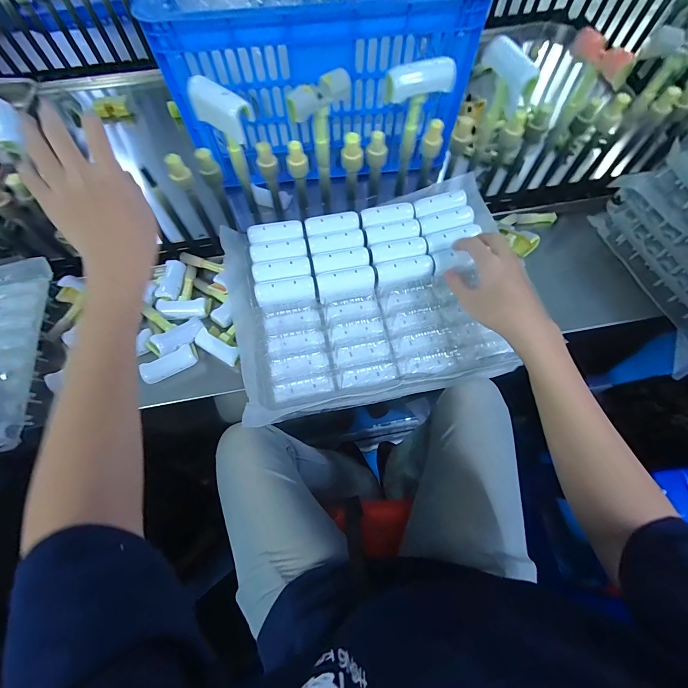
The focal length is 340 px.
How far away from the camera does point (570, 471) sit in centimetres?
34.1

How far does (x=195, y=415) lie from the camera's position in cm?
67.4

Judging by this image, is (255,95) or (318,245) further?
(255,95)

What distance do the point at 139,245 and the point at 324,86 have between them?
0.266 m

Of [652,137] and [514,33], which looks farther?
[514,33]

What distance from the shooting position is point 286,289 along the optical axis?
0.440 metres

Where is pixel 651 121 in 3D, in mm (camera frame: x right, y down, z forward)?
(462, -335, 508)

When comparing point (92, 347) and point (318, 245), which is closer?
point (92, 347)

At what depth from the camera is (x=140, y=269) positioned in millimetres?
342

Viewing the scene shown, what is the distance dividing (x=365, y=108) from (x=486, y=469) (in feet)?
2.154

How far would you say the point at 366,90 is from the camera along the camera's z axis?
0.546 metres

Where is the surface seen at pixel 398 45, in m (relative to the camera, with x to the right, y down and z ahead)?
(0.079, -0.435, 0.492)

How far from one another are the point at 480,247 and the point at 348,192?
224mm

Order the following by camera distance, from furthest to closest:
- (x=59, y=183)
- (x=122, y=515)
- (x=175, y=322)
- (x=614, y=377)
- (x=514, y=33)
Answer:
(x=614, y=377) → (x=514, y=33) → (x=175, y=322) → (x=59, y=183) → (x=122, y=515)

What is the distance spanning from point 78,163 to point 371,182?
0.361 meters

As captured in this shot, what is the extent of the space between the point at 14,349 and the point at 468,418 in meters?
0.733

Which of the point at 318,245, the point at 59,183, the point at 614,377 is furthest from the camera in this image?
the point at 614,377

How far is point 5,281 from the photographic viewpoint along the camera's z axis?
50.9 cm

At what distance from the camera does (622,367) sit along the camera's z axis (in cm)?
121.8

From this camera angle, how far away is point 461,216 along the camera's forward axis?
1.573 ft

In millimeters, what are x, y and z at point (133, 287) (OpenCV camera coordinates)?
(-208, -56, 333)

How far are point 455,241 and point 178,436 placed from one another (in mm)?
599

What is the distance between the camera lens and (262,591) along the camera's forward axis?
1.579 feet
